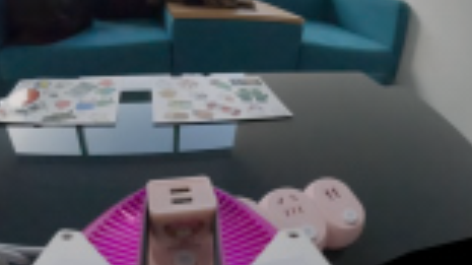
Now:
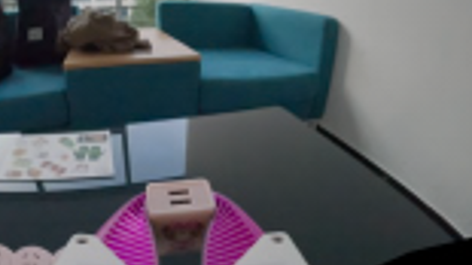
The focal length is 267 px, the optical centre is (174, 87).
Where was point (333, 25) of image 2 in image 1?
[405, 9]
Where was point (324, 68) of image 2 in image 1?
[396, 48]
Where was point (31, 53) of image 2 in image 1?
[116, 5]
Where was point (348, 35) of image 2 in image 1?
[418, 20]
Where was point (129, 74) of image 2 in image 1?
[239, 28]
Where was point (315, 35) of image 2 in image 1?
[390, 15]
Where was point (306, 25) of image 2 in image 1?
[381, 5]
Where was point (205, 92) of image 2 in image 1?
[304, 54]
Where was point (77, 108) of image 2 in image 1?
[182, 59]
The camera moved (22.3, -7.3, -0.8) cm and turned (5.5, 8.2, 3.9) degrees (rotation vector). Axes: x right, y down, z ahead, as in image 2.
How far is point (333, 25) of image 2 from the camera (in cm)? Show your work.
Match in image 1: (405, 9)
Lens distortion: too large to triangulate
Estimated depth ≈ 106.1 cm
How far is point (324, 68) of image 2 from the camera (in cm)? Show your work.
Match in image 1: (396, 48)
Lens distortion: too large to triangulate
Estimated depth ≈ 112.3 cm
